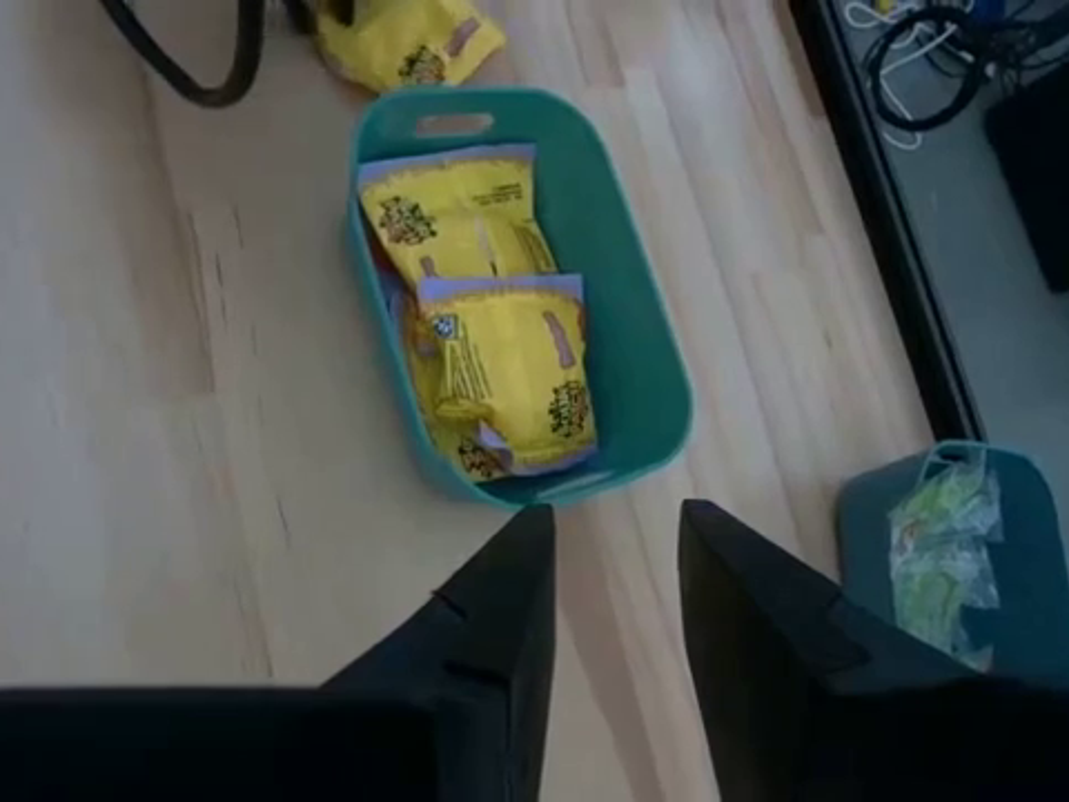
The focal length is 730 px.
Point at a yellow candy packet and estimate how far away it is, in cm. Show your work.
Location: (446, 201)
Edges: (445, 151), (465, 277)
Span in pixels = sqrt((465 - 445)^2 + (277 - 151)^2) = 128 px
Actual span: about 5.3 cm
Distance = focal length * actual span / span in pixels = 730 * 5.3 / 128 = 30.2 cm
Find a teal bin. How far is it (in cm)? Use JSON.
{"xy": [640, 386], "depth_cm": 29.8}
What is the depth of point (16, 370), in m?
0.236
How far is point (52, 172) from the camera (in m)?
0.255
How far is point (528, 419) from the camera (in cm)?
28.5
